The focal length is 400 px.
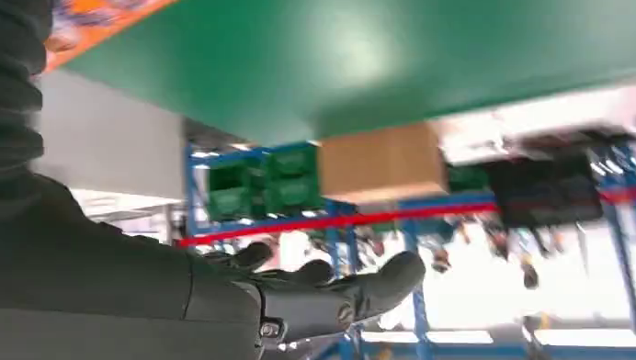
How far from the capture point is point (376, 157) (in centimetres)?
72.5

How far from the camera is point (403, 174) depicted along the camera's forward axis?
2.352ft

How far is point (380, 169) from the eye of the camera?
72.3 cm

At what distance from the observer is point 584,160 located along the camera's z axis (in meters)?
1.697

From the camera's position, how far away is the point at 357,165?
2.394ft
